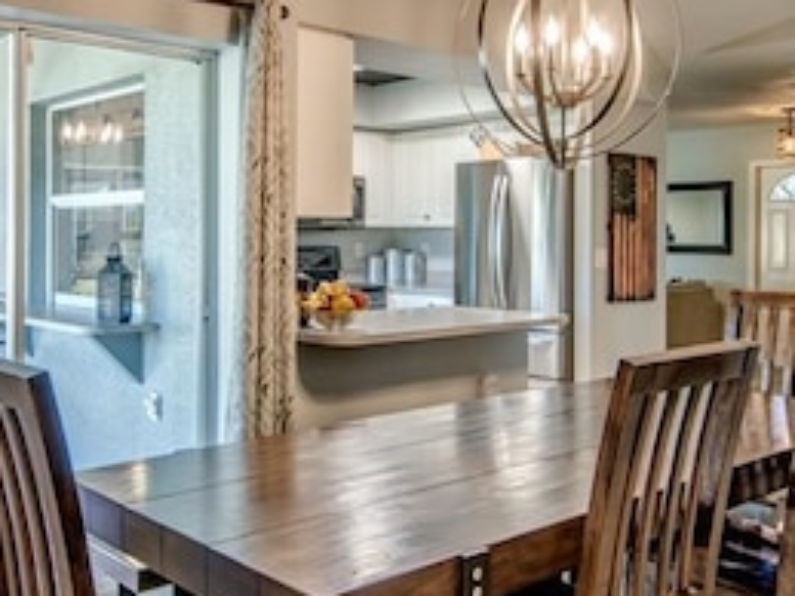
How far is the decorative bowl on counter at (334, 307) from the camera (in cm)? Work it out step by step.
Opposite edges: (298, 304), (369, 304)
Real span ≈ 30.6 cm
Apparent span = 369 - 298 = 71 px
Focal length ≈ 910 px
Depth = focal length × real span / apparent span = 910 × 30.6 / 71 = 392.2 cm
